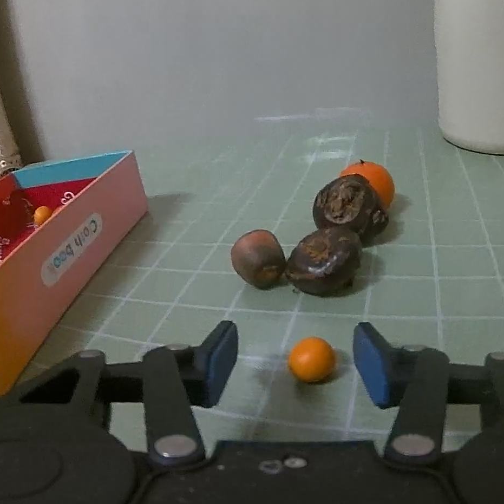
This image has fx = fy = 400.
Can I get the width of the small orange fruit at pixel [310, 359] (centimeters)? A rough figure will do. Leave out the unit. 2
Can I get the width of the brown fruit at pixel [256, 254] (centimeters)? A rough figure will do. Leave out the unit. 3
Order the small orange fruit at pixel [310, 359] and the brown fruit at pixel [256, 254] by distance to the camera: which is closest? small orange fruit
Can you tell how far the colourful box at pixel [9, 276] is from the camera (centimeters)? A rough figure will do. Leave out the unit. 18
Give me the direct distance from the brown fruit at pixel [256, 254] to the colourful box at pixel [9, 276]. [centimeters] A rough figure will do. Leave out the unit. 14
